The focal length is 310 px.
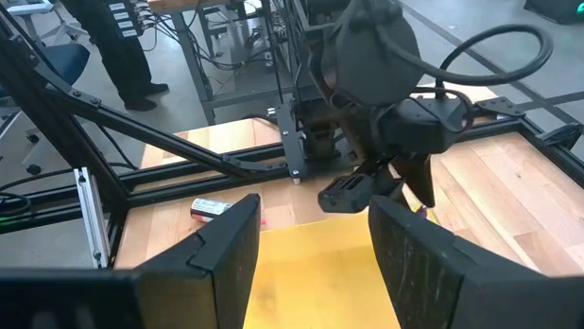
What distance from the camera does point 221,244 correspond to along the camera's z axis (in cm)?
6.9

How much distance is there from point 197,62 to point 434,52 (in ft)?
6.464

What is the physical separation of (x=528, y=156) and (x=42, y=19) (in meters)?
4.452

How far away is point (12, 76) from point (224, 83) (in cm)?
172.4

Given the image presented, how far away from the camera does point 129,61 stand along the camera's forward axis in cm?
211.4

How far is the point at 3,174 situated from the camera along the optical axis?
2.003 meters

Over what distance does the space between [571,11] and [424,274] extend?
3629mm

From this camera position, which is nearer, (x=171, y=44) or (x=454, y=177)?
(x=454, y=177)

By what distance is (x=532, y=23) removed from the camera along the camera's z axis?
270.5cm

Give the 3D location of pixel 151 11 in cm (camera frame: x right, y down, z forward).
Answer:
(-76.3, -83.0, 163.6)

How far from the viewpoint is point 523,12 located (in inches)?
112.80

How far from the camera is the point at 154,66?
110.48 inches

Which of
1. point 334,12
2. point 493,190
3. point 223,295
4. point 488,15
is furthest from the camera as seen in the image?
point 488,15

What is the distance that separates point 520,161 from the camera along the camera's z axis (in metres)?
0.513

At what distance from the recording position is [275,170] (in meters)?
0.529

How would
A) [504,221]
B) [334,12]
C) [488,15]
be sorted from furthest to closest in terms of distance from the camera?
[488,15] → [504,221] → [334,12]

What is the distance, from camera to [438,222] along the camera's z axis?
450 millimetres

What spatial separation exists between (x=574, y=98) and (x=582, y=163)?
1986 mm

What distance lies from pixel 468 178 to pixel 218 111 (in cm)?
180.0

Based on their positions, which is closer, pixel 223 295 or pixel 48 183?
pixel 223 295

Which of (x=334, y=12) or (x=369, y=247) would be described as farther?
(x=369, y=247)

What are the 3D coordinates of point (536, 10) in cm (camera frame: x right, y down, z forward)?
(225.5, -141.7, 283.1)

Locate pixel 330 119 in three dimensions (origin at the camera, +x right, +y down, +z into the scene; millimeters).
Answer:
(57, -67, 461)
